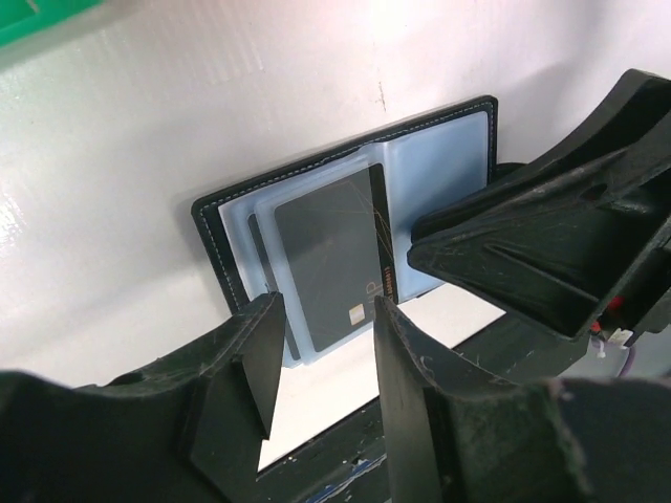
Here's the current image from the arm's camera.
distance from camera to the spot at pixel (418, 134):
18.6 cm
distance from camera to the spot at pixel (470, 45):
18.6 cm
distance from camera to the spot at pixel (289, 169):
16.6 cm
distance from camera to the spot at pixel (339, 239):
18.4 cm
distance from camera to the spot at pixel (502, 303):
18.5 cm
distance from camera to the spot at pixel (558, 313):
17.9 cm
